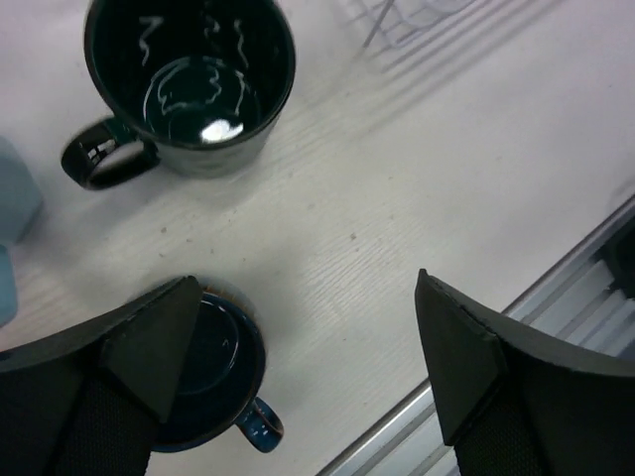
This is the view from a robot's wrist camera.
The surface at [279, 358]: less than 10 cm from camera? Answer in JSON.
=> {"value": false}
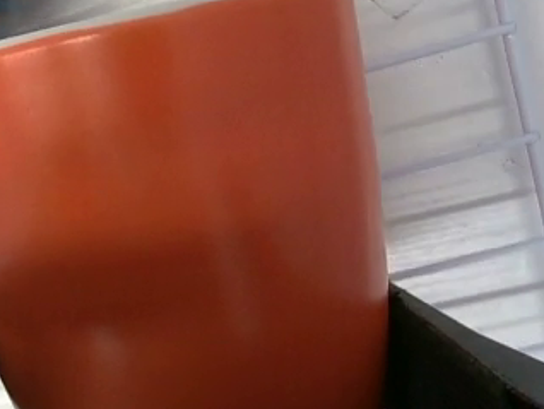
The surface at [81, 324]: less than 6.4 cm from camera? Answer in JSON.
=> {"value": false}
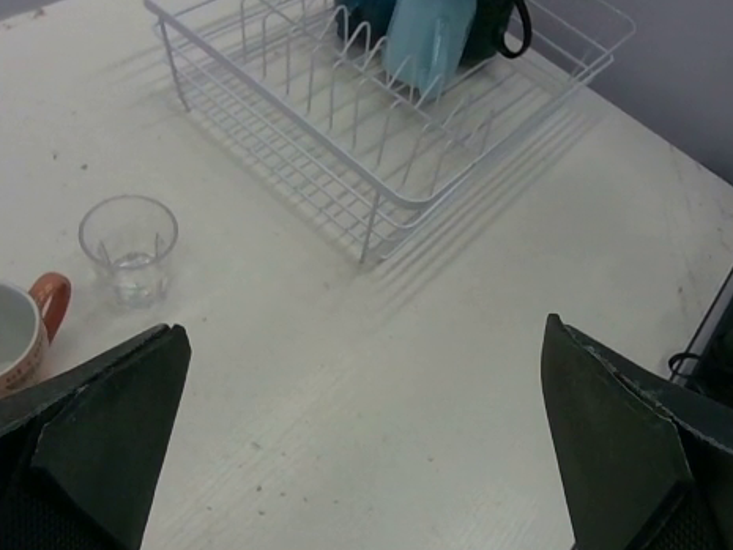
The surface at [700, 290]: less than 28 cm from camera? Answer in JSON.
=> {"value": false}
